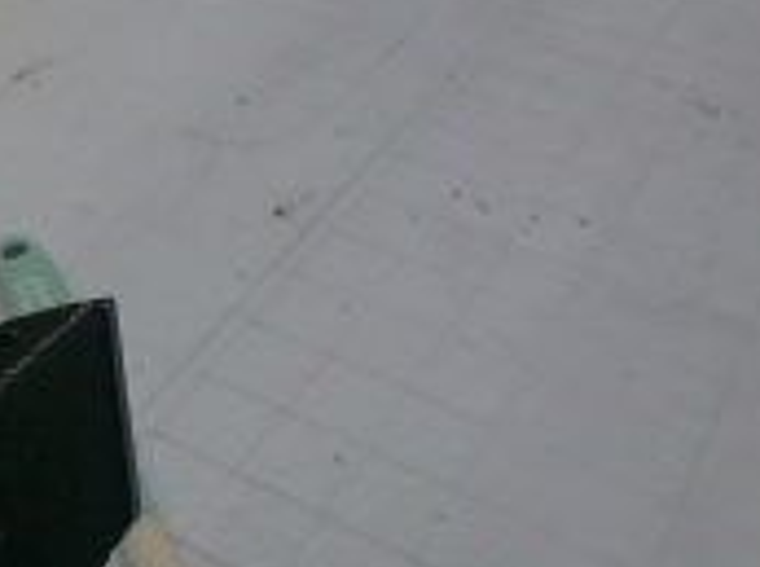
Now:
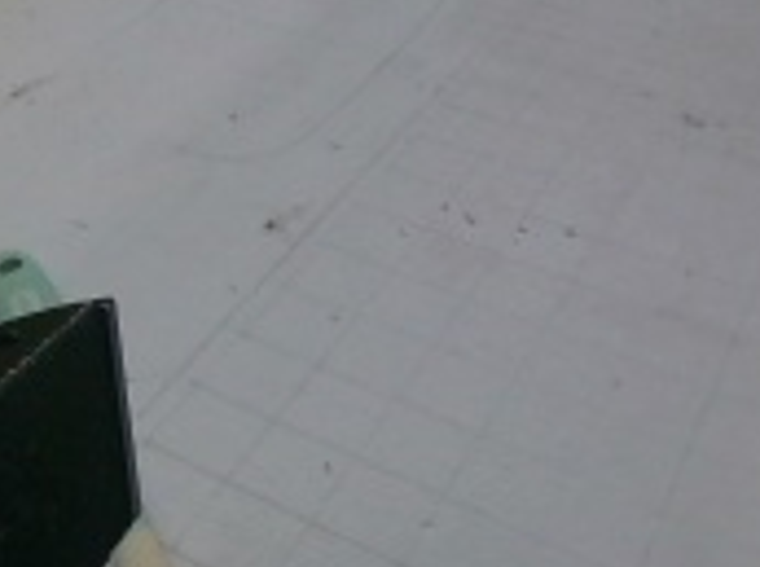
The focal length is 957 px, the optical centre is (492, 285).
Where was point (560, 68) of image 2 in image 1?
[572, 53]
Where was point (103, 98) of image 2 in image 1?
[108, 81]
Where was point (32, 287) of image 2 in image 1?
[37, 274]
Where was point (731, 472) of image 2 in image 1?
[748, 467]
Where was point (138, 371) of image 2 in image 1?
[145, 359]
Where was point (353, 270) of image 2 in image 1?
[363, 258]
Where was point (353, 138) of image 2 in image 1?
[363, 123]
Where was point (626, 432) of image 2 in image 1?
[641, 426]
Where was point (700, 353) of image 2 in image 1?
[716, 346]
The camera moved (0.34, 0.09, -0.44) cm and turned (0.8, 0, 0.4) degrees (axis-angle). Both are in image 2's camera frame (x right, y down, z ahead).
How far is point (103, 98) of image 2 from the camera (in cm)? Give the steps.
In image 1: (108, 81)
Lens distortion: small
Without the rotation = (108, 81) rotated by (-0.8, 0, -0.4) degrees = (108, 98)
Shift in x = 108 - 103 = 5 px, too small to triangulate
Depth ≈ 32.9 cm
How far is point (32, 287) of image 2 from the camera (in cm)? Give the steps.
In image 1: (37, 274)
Lens distortion: small
Without the rotation = (37, 274) rotated by (-0.8, 0, -0.4) degrees = (37, 291)
Shift in x = 37 - 32 = 5 px, too small to triangulate
Depth ≈ 25.9 cm
